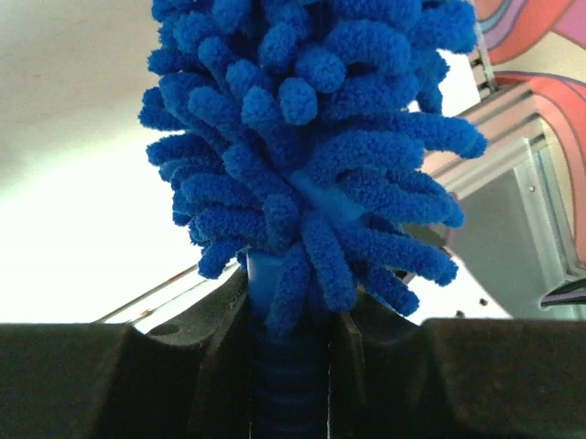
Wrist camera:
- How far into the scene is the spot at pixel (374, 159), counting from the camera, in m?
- Roughly 0.089 m.
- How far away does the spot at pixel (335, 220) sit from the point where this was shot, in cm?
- Roughly 10.2 cm.
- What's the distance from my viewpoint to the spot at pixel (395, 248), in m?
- Estimated at 0.098 m.
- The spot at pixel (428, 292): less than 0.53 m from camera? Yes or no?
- Yes.
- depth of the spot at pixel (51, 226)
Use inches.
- Around 12.4 in.
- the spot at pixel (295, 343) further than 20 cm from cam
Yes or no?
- No.
